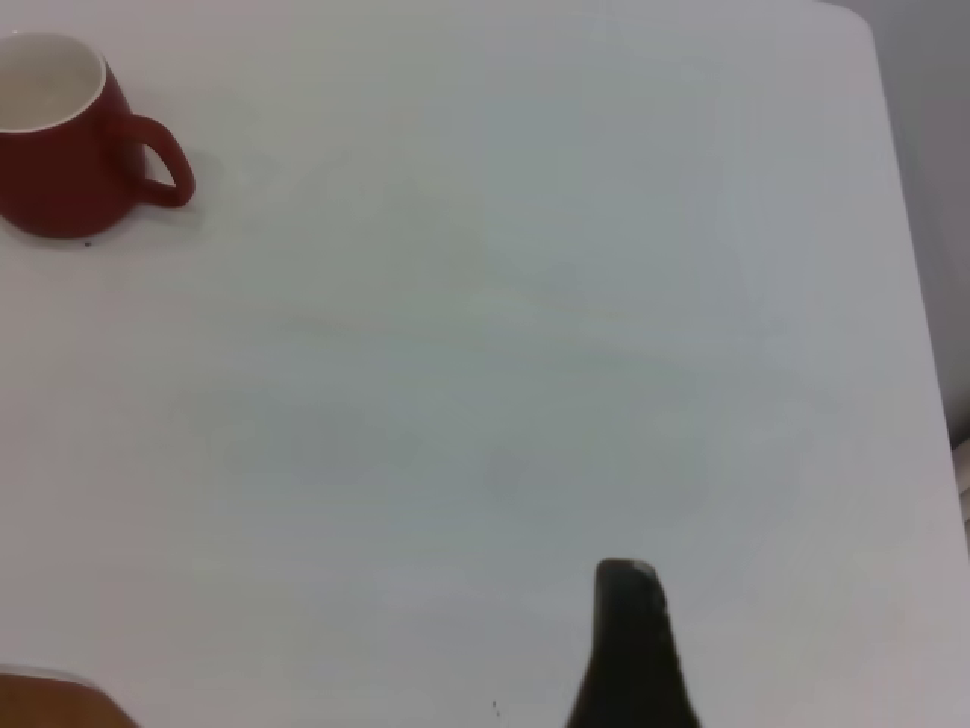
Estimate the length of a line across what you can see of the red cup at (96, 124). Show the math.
True size ≈ 10.7 cm
Edge pixels: (96, 50), (96, 232)
Apparent size = 232 - 50 = 182 px
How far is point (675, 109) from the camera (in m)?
0.65
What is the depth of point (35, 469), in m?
0.49
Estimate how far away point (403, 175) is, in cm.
60.3
